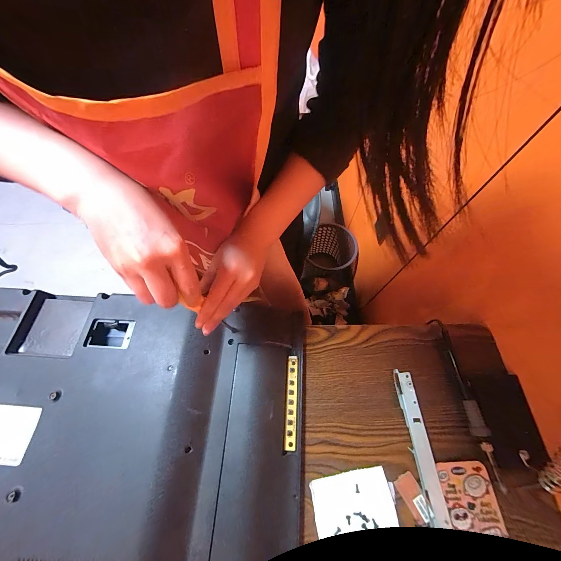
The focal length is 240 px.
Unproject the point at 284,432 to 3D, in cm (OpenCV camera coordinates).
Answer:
(0.5, 20.9, 32.7)

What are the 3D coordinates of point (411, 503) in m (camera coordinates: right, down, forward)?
(0.163, 0.278, 0.297)

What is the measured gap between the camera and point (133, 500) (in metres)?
0.257

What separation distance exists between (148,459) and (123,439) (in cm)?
4.1

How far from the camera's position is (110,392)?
0.306 metres

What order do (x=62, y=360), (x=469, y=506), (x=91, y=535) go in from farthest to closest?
1. (x=62, y=360)
2. (x=469, y=506)
3. (x=91, y=535)

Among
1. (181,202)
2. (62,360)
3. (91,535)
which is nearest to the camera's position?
(181,202)

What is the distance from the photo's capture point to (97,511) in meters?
0.256

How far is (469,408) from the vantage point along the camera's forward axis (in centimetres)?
32.9

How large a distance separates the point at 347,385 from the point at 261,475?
0.543 feet

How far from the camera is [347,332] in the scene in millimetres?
403

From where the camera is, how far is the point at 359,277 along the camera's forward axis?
1.029 metres

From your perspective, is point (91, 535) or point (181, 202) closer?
point (181, 202)

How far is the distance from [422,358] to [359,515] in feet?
0.728

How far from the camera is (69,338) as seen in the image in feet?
1.147

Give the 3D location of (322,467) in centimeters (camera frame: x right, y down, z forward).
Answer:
(5.7, 25.2, 32.2)

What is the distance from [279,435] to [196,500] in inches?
4.47

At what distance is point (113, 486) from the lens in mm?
265

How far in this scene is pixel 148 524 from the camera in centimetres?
25.0

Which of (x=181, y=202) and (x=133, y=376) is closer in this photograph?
(x=181, y=202)

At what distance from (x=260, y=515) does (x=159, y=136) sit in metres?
0.389

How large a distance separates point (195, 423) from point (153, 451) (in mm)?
50
